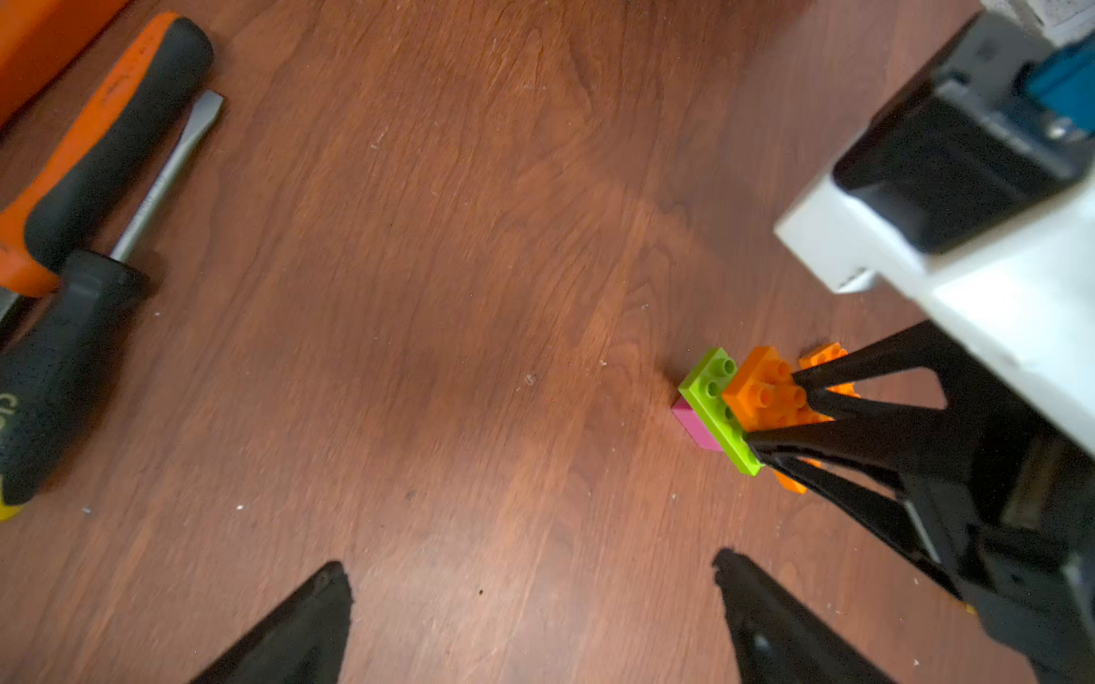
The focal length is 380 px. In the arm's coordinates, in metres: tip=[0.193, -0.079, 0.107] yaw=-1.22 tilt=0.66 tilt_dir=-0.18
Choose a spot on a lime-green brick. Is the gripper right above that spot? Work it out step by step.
Lime-green brick: pixel (709, 378)
Where the gripper would land: (465, 480)
Gap right in the image ≈ 0.125 m
Gap up in the image ≈ 0.047 m
Image right, in the arm's axes = (cos(yaw), sin(yaw)) = (cos(-1.22), sin(-1.22)) = (0.344, -0.939)
Image up, in the arm's axes = (-sin(yaw), cos(yaw)) = (0.939, 0.344)
Move = gap right × image right + gap up × image up = 0.125 × (0.344, -0.939) + 0.047 × (0.939, 0.344) = (0.087, -0.101) m
New position = tip + move = (0.193, -0.079) + (0.087, -0.101) = (0.280, -0.180) m
Distance to move = √(0.087² + (-0.101)²) = 0.133 m
Lined up (within 0.02 m)? 0.133 ≥ 0.02, so no
